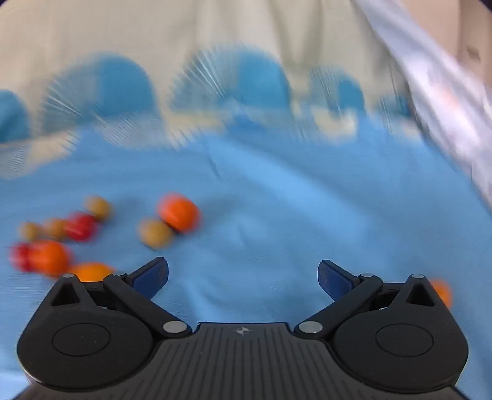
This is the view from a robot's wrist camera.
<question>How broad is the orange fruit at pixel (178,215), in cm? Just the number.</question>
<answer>4.5</answer>
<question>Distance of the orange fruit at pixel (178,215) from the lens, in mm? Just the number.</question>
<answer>210</answer>
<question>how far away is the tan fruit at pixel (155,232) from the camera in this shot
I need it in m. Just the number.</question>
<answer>0.200</answer>
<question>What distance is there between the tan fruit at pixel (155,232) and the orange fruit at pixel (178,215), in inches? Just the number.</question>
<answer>1.1</answer>
